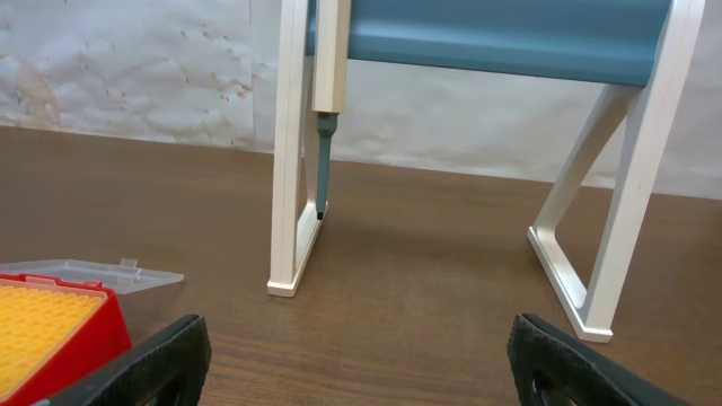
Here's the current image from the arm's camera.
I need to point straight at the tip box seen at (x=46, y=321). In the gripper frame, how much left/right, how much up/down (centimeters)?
19.8 centimeters to the left / 10.0 centimeters down.
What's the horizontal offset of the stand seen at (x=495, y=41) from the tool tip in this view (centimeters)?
9.8 centimeters to the right.
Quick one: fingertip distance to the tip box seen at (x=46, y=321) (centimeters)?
23.9 centimeters.
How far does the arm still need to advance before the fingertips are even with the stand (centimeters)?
23.1 centimeters.
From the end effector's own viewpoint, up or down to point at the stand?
Up.
